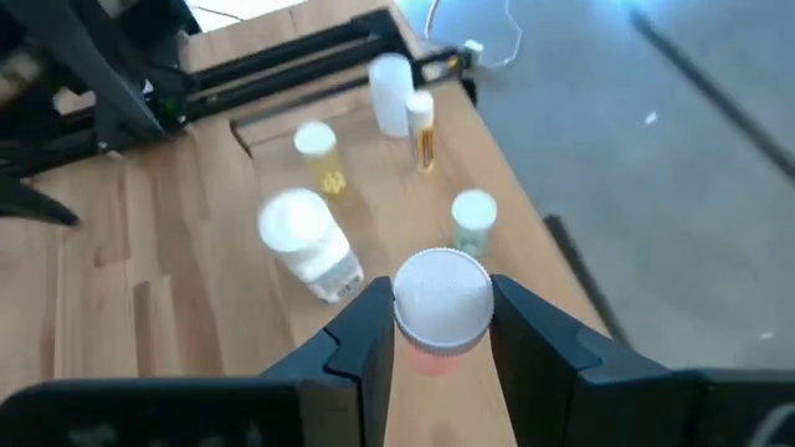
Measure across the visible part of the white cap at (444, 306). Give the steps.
Physical span ~ 2.7 cm
Edge pixels: (444, 248), (444, 354)
Span in the image = 354 - 248 = 106 px
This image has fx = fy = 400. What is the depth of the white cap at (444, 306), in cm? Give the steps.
Depth = focal length * physical span / span in the image = 400 * 2.7 / 106 = 10.2 cm
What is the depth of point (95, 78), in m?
0.178
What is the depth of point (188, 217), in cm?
50.2
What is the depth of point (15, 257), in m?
0.492
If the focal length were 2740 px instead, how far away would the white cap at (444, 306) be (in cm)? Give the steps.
Depth = focal length * physical span / span in the image = 2740 * 2.7 / 106 = 69.8 cm
